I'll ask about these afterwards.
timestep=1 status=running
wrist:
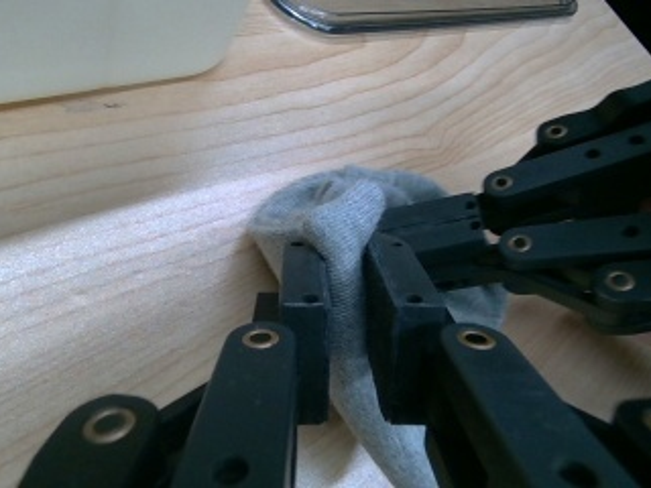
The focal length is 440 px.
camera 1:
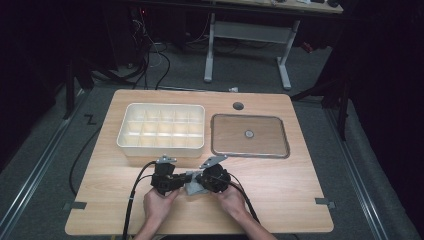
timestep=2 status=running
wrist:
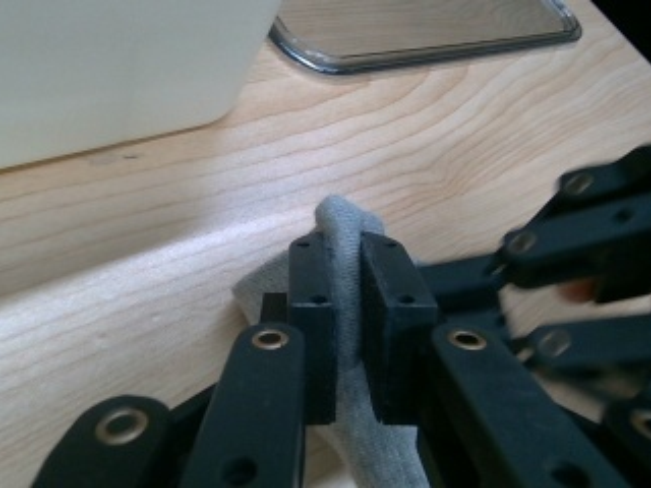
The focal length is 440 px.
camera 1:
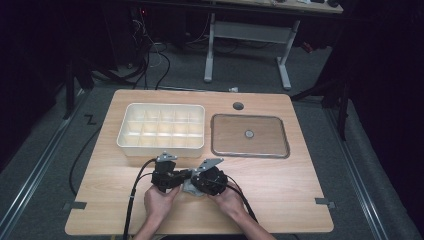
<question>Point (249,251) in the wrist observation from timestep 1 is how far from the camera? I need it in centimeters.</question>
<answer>Roughly 19.6 centimetres.</answer>
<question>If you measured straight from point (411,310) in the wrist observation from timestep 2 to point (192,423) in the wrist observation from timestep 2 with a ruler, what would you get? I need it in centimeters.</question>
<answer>I get 4.2 centimetres.</answer>
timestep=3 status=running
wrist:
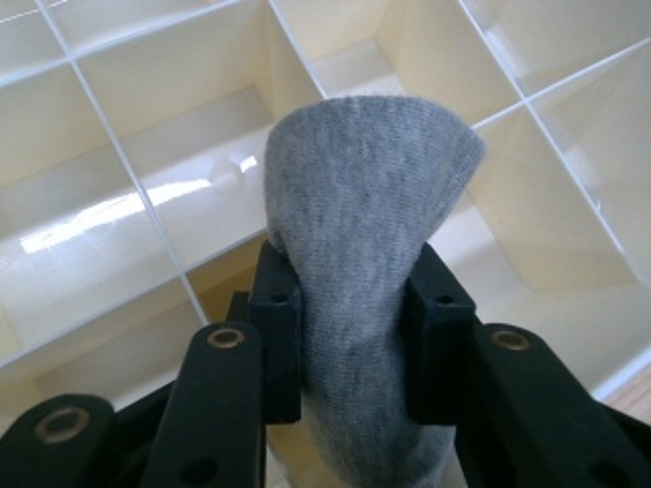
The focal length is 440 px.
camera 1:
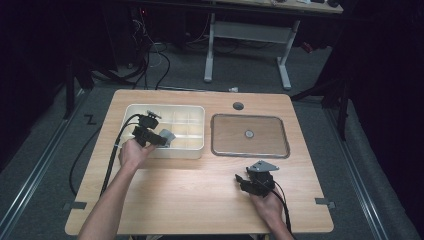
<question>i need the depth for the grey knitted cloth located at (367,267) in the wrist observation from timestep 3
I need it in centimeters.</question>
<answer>It's roughly 8.4 centimetres from the lens.</answer>
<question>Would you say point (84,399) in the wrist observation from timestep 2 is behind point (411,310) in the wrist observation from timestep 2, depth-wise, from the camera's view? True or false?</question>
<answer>true</answer>
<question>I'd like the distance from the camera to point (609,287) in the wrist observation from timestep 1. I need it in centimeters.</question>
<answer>Depth: 14.3 centimetres.</answer>
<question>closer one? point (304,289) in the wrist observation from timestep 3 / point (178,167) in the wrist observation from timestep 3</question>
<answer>Point (304,289) in the wrist observation from timestep 3.</answer>
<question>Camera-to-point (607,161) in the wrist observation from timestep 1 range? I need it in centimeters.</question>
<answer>Somewhere near 16.1 centimetres.</answer>
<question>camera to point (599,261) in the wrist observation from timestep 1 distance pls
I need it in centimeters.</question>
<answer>It's roughly 14.8 centimetres from the lens.</answer>
